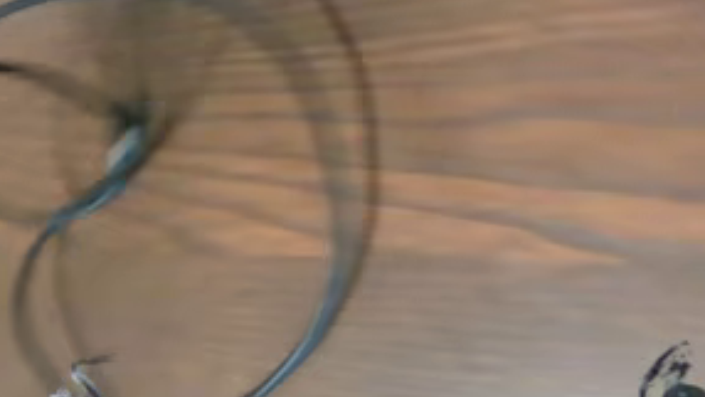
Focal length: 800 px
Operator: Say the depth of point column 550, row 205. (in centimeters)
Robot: approximately 28.2 cm
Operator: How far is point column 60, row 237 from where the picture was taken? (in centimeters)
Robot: approximately 41.7 cm
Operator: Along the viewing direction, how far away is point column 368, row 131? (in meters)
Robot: approximately 0.327 m
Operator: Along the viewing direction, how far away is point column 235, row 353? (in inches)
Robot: approximately 13.6 in
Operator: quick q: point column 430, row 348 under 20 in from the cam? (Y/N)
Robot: Y
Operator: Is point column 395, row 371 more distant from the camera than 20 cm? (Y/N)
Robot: Y
